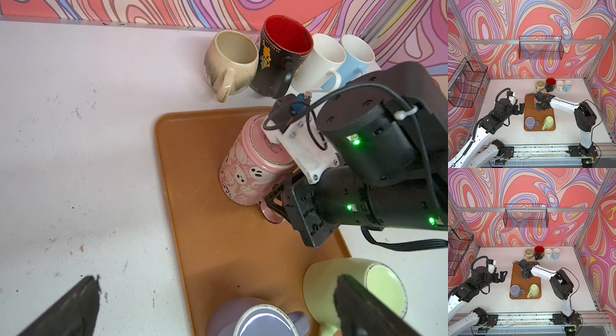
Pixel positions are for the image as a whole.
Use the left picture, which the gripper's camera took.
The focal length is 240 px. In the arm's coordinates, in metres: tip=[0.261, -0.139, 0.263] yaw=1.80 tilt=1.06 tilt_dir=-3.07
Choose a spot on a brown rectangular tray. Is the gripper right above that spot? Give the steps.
Brown rectangular tray: pixel (205, 240)
Going straight down, the gripper lands at: (157, 313)
Gap right in the picture: about 0.057 m
Gap up in the picture: about 0.084 m
Picture right, in the arm's axes = (cos(yaw), sin(yaw)) = (cos(1.80), sin(1.80)) = (-0.227, 0.974)
Picture up, in the arm's axes = (-sin(yaw), cos(yaw)) = (-0.974, -0.227)
Move = gap right * picture right + gap up * picture up = 0.057 * (-0.227, 0.974) + 0.084 * (-0.974, -0.227) = (-0.095, 0.036) m
Goal = tip + move = (0.261, -0.139) + (-0.095, 0.036) = (0.166, -0.103) m
Distance to move = sqrt((-0.095)^2 + 0.036^2) = 0.102 m
Lined up (within 0.02 m)? 0.102 >= 0.02, so no
